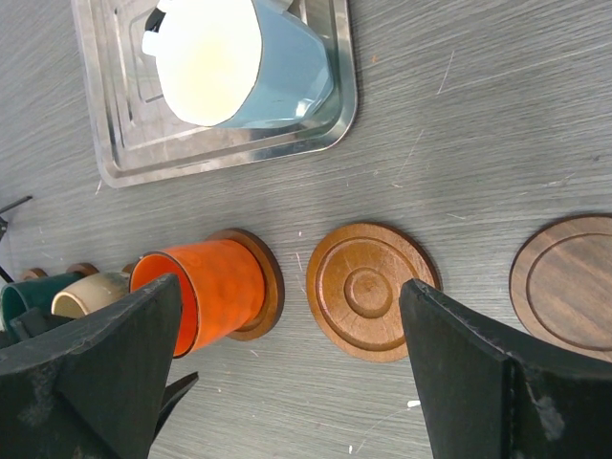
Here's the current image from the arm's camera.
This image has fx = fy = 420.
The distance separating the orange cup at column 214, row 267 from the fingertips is 7.6 inches.
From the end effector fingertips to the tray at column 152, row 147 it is 14.1 inches.
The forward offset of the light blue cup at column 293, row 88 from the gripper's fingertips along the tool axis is 6.1 inches.
